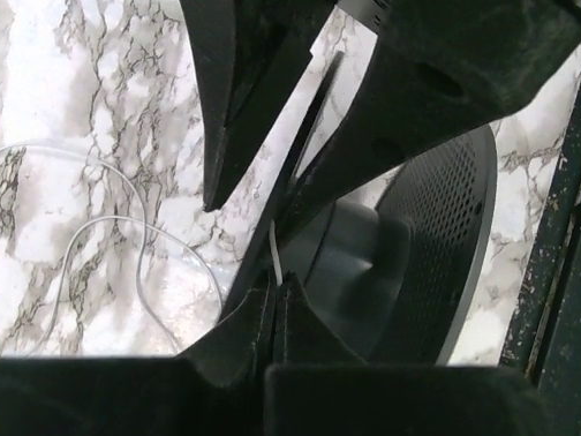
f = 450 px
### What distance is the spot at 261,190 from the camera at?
About 32.8 cm

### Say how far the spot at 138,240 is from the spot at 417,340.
About 22.5 cm

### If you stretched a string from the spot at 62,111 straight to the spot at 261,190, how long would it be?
About 14.9 cm

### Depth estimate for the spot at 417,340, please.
About 15.0 cm

